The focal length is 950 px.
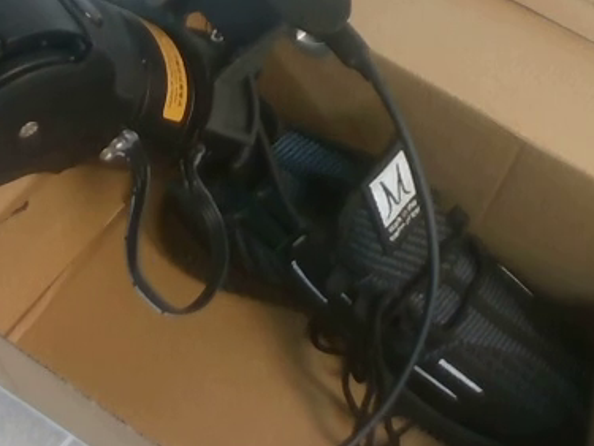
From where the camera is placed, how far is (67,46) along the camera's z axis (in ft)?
0.89

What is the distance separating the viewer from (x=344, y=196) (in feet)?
1.51

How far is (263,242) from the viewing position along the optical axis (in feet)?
1.47

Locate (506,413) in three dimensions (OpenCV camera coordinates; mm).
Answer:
(104, 95, 473)

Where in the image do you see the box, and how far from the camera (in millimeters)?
[586,135], 474 millimeters

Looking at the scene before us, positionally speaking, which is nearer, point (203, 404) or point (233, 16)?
point (233, 16)

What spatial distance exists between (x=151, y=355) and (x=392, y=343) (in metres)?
0.13

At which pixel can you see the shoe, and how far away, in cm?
(498, 342), 47.3 cm

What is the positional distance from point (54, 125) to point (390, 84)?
222mm

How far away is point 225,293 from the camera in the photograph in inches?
21.02

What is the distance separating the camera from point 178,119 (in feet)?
1.15

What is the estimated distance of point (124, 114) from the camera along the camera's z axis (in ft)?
1.04

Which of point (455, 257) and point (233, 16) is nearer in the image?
point (233, 16)

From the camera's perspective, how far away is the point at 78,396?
38.8 cm

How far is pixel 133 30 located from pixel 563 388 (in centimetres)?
28.9

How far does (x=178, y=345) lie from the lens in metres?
0.52

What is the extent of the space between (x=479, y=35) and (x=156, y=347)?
251 mm

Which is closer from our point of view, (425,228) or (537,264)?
(425,228)

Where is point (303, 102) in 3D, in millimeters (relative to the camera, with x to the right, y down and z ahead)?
(4, -67, 527)
